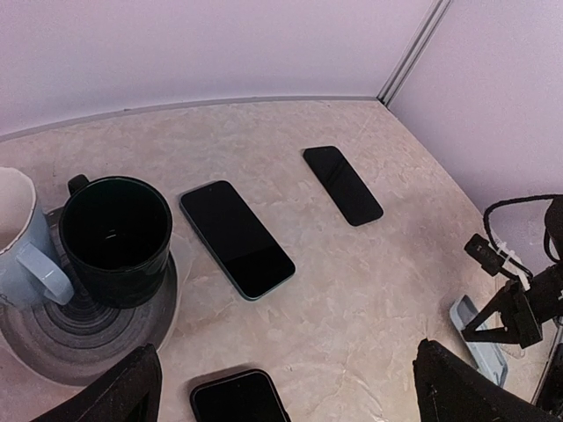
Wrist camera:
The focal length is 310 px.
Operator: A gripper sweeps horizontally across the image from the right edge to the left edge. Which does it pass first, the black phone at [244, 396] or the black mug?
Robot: The black phone.
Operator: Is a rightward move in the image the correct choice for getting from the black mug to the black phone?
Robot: Yes.
